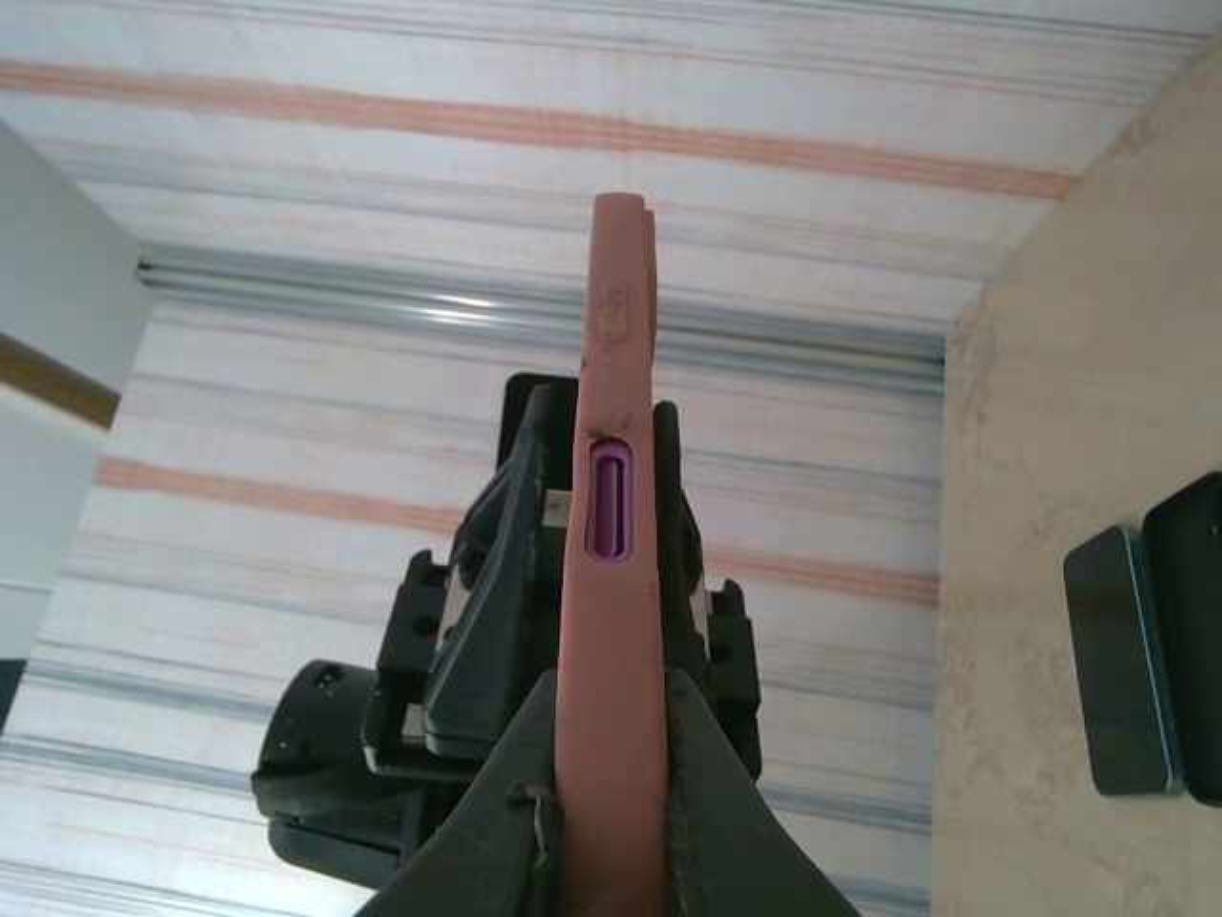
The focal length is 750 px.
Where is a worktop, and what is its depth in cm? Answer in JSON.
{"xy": [1070, 383], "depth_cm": 53.6}
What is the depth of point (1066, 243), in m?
0.565
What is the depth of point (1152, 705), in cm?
39.2
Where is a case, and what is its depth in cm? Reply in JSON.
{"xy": [611, 478], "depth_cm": 10.2}
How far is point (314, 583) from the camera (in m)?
0.820
